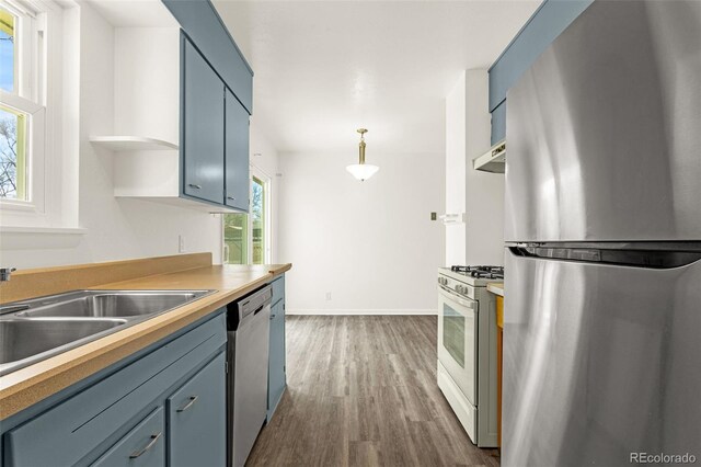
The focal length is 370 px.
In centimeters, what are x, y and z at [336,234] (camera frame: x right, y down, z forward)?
(-21, 1, 562)

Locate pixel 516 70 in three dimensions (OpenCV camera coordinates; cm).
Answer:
(108, -106, 238)

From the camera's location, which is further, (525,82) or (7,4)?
(7,4)

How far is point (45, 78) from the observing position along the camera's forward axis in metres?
1.43

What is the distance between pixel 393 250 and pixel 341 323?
140 cm

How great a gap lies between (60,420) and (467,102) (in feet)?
9.88

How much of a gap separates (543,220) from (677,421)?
0.50 meters

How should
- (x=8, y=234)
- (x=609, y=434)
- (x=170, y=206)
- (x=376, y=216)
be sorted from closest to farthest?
(x=609, y=434) < (x=8, y=234) < (x=170, y=206) < (x=376, y=216)

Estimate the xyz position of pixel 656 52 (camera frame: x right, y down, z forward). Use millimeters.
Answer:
(521, -308, 621)

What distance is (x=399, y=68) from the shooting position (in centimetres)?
283

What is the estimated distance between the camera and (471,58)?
269 cm

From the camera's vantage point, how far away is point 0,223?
121 centimetres

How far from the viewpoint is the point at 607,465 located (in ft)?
2.35

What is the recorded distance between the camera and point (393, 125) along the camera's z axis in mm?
4234

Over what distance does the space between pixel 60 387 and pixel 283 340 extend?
209 cm

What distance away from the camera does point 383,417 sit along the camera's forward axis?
238 centimetres

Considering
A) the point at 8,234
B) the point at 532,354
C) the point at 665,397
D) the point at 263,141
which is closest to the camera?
the point at 665,397

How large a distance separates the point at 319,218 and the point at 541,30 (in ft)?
13.1

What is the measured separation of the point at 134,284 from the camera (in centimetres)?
166

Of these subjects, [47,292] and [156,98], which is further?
[156,98]

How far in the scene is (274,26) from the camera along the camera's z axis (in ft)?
7.54

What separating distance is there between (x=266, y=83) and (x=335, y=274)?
3.19 m

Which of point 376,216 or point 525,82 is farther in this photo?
point 376,216
